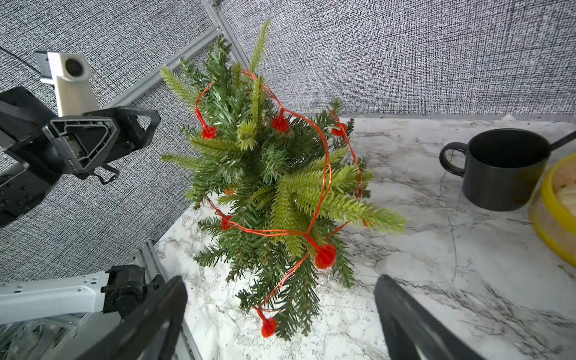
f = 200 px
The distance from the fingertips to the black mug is 369 mm.
